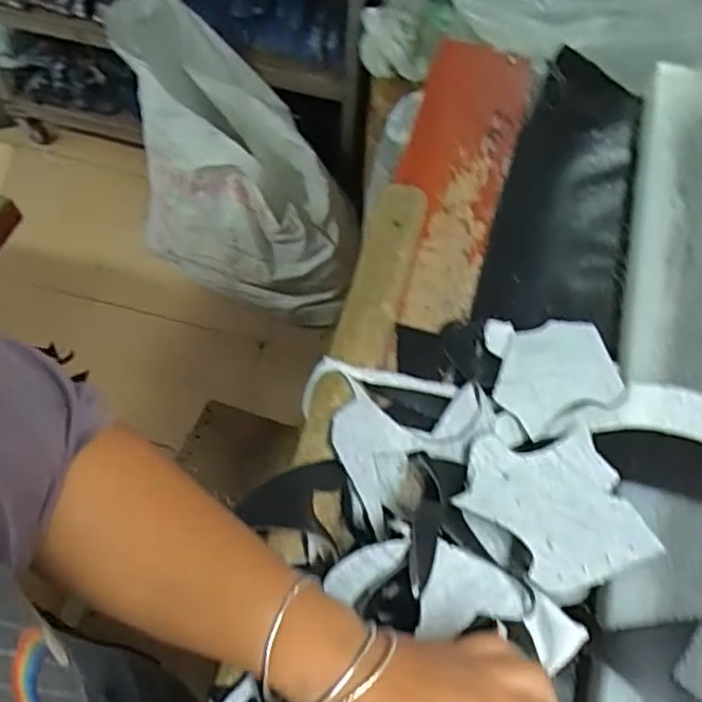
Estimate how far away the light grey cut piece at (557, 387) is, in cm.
56.5
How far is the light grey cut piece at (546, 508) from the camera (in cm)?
47.8
